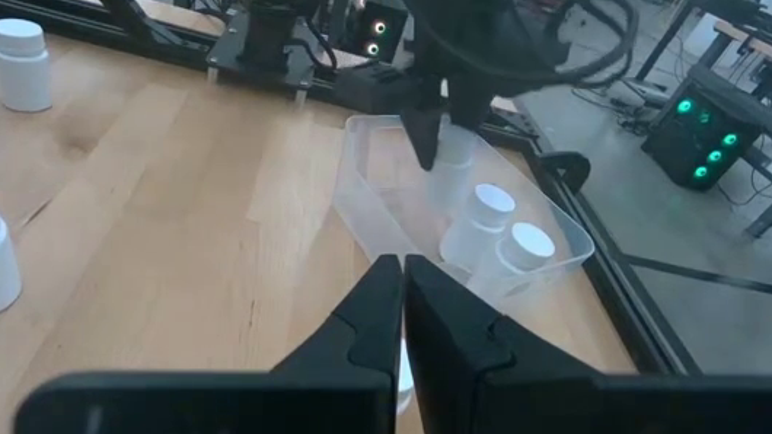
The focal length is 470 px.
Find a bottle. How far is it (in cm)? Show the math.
Position in the image: (477, 230)
Opposite edges: (455, 264), (501, 190)
Apparent size = √((501 - 455)² + (264 - 190)²) = 87 px
Physical size ≈ 7.4 cm
Distance = focal length · physical size / apparent size = 470 · 7.4 / 87 = 40.0 cm
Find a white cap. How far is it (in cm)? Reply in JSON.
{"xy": [16, 34], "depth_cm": 38.0}
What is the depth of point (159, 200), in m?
0.378
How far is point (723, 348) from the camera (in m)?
1.802
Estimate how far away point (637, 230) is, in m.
2.328
